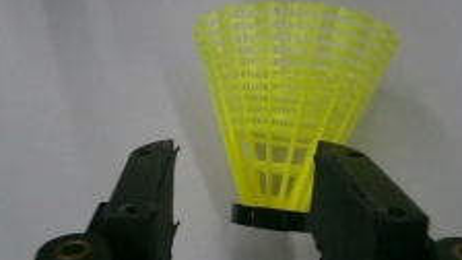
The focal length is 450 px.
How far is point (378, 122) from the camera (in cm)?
16.6
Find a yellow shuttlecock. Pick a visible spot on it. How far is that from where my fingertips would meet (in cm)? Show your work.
Where the fingertips would meet: at (234, 168), depth ≈ 11.2 cm
Yellow shuttlecock: at (295, 54), depth ≈ 13.0 cm
Forward = object depth - fingertip depth = 13.0 - 11.2 = 1.8 cm
Right of the fingertips ≈ 1.9 cm
Down from the fingertips ≈ -3.2 cm
Total distance = sqrt(forward^2 + right^2 + down^2) = sqrt(1.8^2 + 1.9^2 + (-3.2)^2) = 4.1 cm
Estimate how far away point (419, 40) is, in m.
0.176
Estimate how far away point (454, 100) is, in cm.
16.5
